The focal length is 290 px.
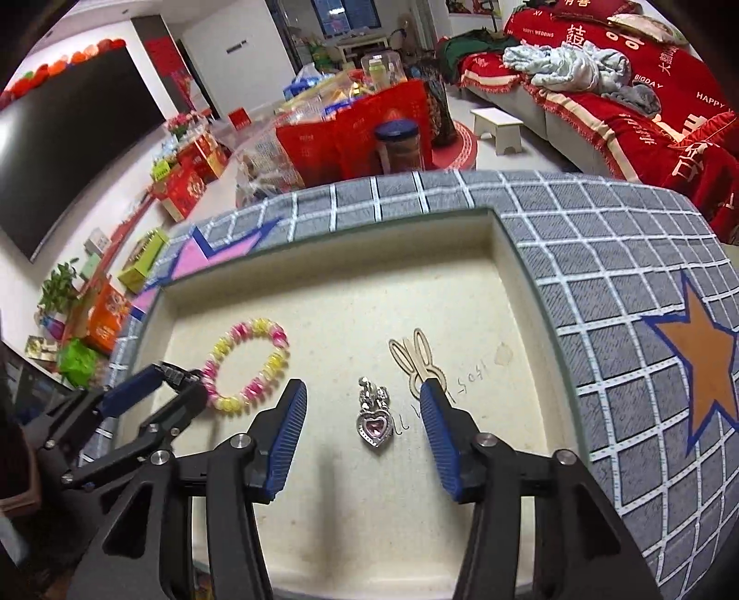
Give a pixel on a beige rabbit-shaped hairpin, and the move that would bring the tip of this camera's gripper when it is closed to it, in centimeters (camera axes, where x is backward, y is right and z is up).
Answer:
(418, 357), offset (-2.5, 3.0, 1.3)

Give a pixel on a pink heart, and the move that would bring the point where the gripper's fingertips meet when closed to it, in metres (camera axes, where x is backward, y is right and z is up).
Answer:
(374,424), offset (-0.008, 0.005, -0.019)

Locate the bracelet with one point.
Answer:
(276, 357)

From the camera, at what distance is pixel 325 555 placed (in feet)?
0.349

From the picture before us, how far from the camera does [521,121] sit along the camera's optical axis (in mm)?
1034

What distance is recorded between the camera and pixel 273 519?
12.2 cm

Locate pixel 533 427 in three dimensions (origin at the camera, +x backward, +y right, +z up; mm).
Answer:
(-119, 89, -58)

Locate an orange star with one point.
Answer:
(702,364)

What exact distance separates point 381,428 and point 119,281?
1900 millimetres

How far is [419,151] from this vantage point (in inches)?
20.06

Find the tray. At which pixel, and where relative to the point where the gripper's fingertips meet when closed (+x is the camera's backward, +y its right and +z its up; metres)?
(347,323), offset (-0.052, -0.010, 0.032)

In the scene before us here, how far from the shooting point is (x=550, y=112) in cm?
78.2

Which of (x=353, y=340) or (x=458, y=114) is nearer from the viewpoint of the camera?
(x=353, y=340)

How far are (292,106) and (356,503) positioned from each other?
99.6 centimetres

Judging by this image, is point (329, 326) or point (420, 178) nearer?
point (329, 326)

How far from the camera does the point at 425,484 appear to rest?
118mm

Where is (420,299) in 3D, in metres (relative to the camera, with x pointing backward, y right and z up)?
(-0.178, 0.038, 0.010)

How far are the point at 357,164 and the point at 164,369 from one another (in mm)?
524

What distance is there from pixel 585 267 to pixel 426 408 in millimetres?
165

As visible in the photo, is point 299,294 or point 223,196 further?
point 223,196

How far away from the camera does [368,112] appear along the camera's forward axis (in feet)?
1.564

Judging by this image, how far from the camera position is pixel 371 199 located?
10.08 inches
